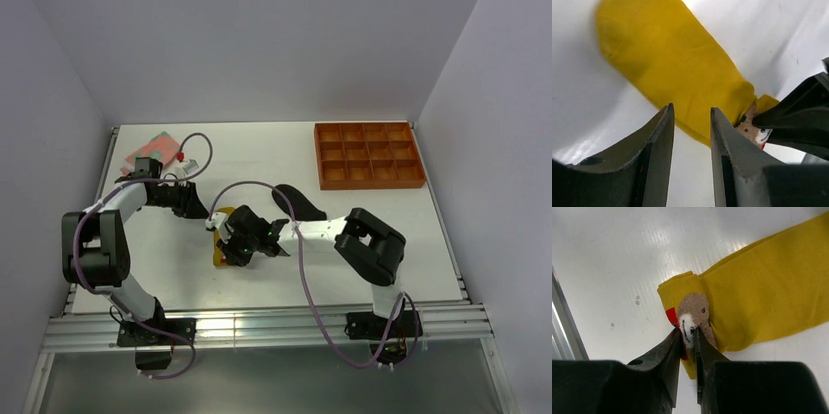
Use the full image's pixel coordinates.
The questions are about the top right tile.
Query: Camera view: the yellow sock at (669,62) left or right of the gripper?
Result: left
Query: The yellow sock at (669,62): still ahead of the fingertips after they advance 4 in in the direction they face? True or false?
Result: false
